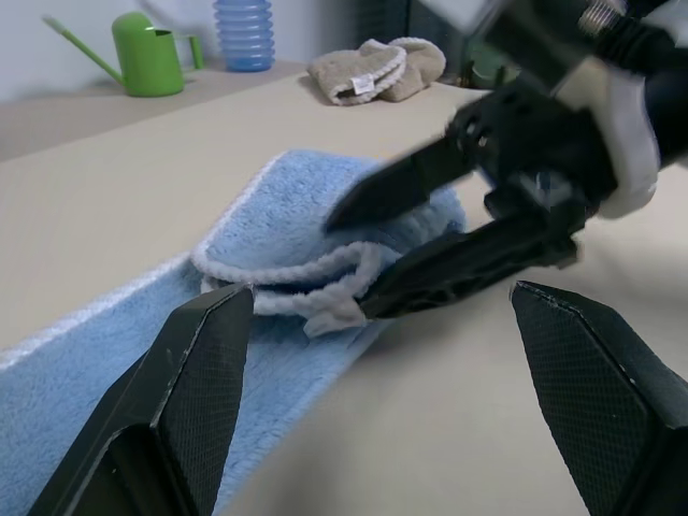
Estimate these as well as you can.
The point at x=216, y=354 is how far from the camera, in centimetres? Approx. 8 cm
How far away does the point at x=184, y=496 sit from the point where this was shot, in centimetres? Approx. 6 cm
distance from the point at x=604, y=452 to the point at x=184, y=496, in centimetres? Approx. 7 cm
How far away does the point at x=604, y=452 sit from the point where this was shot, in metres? Approx. 0.07 m
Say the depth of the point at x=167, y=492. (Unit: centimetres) Approx. 6 cm
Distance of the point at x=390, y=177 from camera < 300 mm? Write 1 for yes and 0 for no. 1
